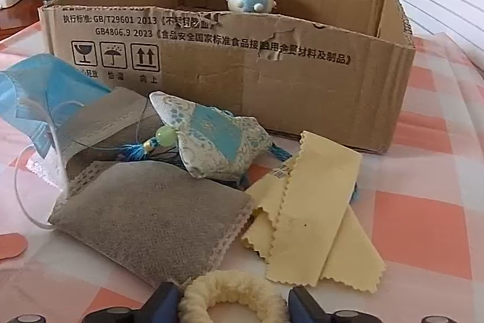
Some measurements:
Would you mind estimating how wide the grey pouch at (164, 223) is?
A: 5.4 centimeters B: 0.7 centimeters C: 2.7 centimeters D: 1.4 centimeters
A

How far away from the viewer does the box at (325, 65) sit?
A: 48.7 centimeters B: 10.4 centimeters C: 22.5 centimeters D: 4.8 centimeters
C

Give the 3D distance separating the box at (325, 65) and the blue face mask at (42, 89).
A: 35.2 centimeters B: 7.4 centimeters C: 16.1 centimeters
C

